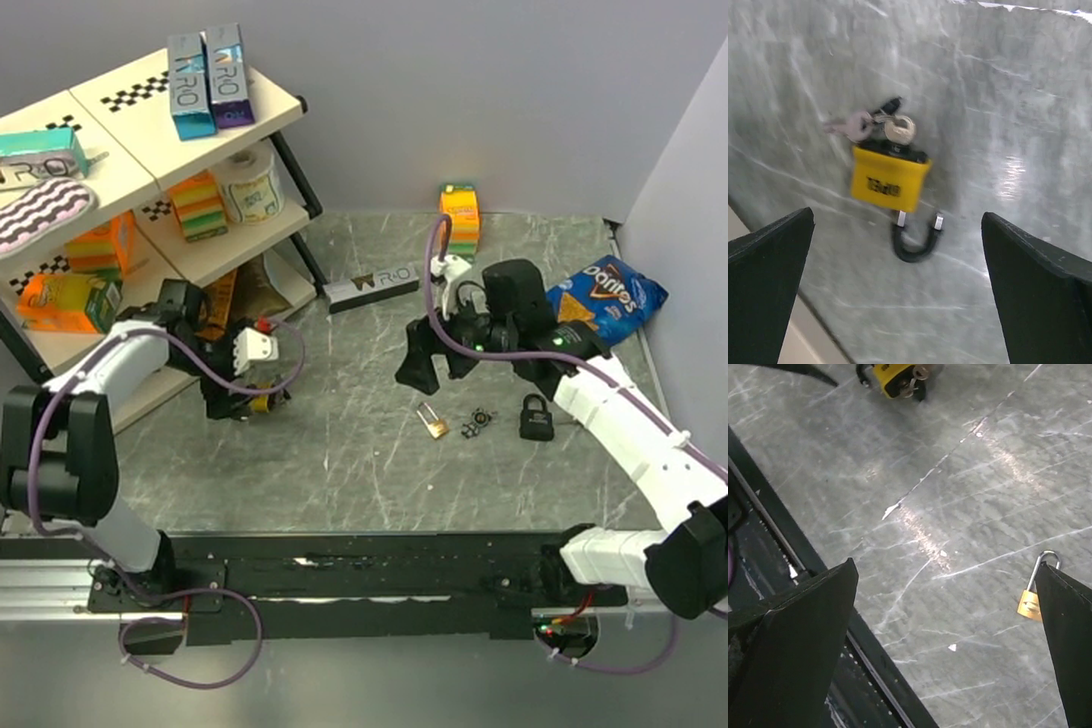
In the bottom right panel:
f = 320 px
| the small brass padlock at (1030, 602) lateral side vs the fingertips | Right. |
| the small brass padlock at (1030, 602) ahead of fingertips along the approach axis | 0.07 m. |
